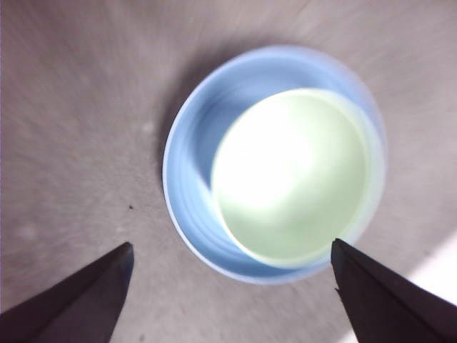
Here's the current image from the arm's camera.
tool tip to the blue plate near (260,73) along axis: 18.7 cm
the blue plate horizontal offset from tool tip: 2.2 cm right
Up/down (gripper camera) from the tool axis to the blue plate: up
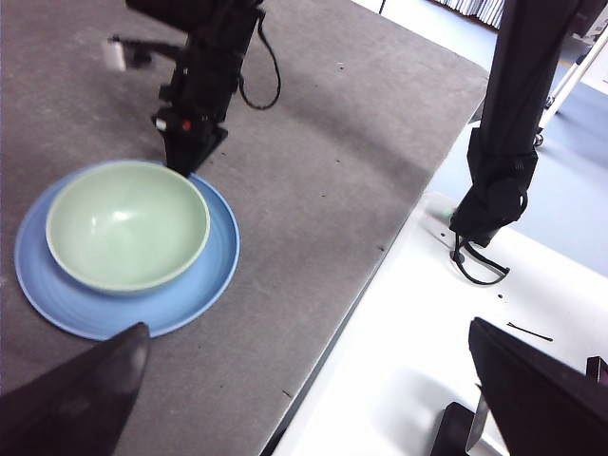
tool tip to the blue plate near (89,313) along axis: 24.0 cm
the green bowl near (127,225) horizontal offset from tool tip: 19.5 cm left
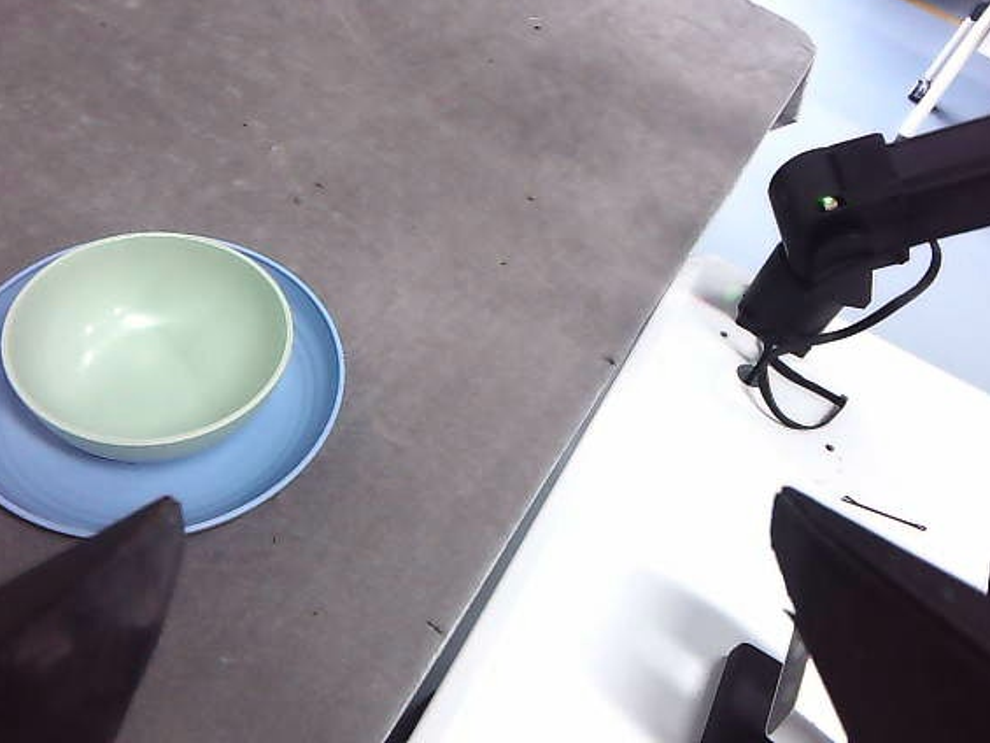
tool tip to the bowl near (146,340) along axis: 33.0 cm
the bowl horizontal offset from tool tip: 19.7 cm left
